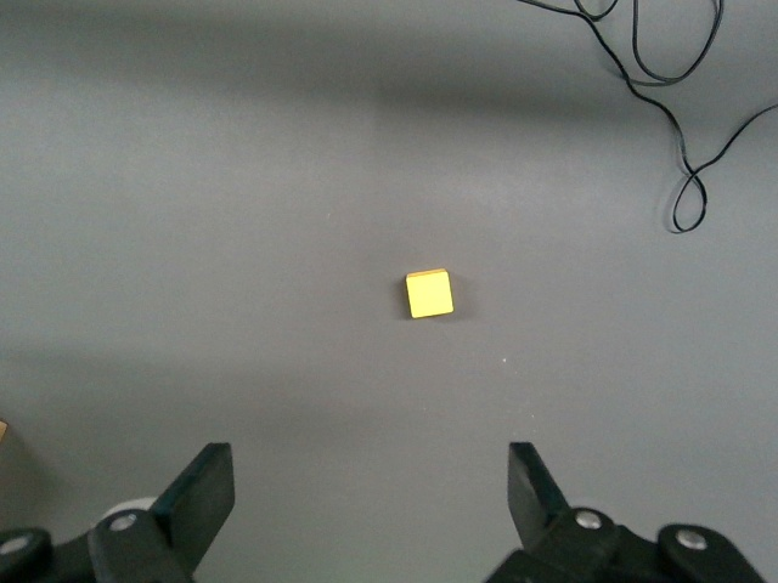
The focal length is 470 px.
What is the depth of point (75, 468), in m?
0.669
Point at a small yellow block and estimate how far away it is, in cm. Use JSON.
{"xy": [428, 286], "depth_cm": 56.6}
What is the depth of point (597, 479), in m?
0.641
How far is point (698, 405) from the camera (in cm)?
62.3
